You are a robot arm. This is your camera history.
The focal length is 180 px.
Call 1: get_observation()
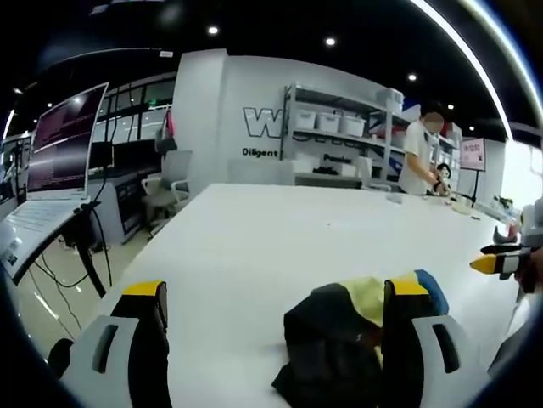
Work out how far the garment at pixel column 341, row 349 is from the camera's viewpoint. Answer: ~5.3 inches.
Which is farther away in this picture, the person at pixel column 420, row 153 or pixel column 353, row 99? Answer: Pixel column 353, row 99.
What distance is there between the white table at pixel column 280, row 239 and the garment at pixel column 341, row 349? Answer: ~12.2 inches.
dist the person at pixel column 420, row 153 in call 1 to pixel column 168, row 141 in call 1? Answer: ~111.6 inches.
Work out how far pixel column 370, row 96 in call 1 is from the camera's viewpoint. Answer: ~101.7 inches.
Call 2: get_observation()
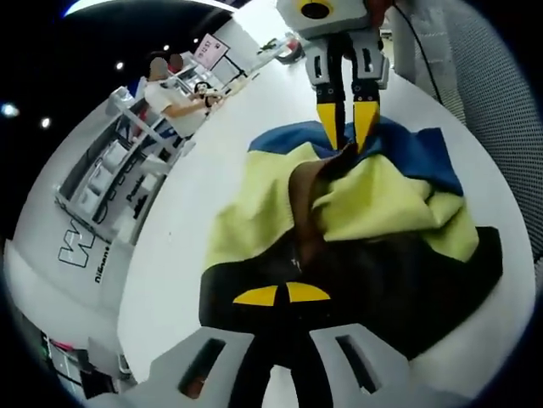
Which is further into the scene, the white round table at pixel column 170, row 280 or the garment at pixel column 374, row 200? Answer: The white round table.
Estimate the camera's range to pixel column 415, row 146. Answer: ~4.3 inches.
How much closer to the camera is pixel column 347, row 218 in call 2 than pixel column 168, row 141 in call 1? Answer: 73.6 inches.
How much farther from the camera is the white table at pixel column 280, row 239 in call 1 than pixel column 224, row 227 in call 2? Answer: 11.2 inches.
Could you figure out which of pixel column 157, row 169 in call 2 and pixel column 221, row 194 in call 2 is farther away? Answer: Pixel column 157, row 169 in call 2.
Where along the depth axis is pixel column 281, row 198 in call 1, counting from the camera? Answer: ~31.7 inches.
